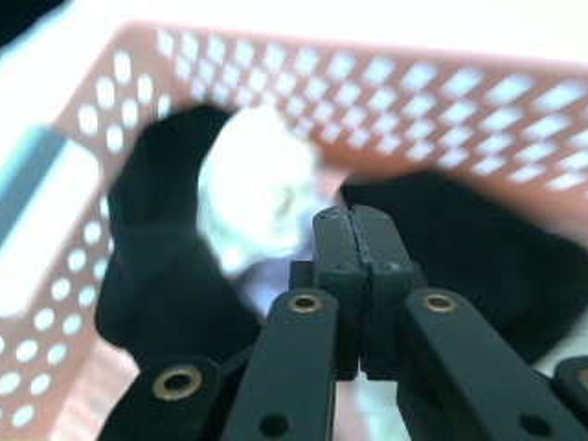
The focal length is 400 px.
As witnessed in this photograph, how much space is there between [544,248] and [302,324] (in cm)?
14.6

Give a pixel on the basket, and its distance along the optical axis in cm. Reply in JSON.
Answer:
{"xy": [480, 90], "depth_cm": 13.2}

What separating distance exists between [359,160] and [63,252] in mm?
150

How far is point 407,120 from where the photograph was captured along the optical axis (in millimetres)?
162

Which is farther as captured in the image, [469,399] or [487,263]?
[487,263]

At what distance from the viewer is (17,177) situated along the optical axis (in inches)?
6.88

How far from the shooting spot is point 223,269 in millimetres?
168

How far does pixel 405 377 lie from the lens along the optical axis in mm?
76

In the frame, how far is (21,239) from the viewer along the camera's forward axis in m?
0.181

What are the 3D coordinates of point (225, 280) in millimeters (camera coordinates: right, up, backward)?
(-28, -25, -168)

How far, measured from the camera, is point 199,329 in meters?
0.170

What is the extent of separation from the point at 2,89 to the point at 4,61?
3.6cm

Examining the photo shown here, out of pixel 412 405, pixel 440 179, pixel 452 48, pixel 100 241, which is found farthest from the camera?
pixel 100 241

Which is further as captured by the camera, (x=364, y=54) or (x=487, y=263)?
(x=487, y=263)

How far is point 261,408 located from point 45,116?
0.180m

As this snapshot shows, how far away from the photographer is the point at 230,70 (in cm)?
18.7

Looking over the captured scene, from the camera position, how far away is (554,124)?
0.130 meters

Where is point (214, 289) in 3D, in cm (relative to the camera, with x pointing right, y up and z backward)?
(-3.3, -2.9, -16.9)
